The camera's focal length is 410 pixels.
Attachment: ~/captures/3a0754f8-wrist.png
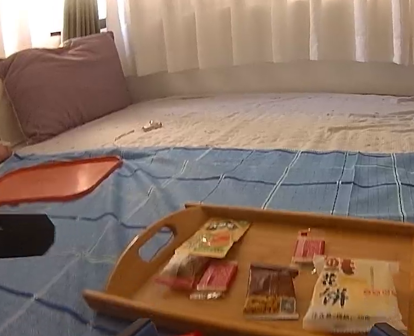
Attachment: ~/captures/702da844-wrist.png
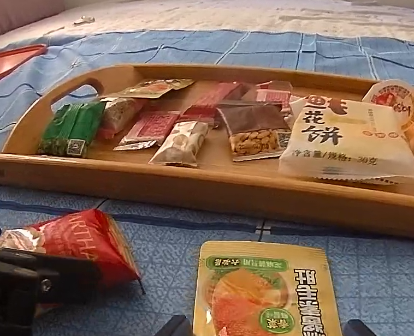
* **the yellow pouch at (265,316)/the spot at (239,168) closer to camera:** the yellow pouch at (265,316)
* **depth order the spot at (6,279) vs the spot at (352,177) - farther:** the spot at (352,177)
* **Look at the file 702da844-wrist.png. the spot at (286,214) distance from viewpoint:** 23.1 cm
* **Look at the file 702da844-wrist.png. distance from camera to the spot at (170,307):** 18.2 cm
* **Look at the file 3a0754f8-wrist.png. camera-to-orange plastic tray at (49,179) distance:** 94.5 cm
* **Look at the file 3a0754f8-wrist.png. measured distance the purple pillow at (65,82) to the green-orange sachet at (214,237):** 132.5 cm
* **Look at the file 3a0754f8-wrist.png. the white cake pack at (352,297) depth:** 34.7 cm
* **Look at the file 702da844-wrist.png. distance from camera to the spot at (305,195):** 22.2 cm
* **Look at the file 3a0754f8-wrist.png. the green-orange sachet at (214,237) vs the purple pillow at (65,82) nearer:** the green-orange sachet
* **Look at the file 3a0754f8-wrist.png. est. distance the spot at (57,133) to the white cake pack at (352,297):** 145.4 cm
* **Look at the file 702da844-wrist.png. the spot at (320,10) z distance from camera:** 113.4 cm
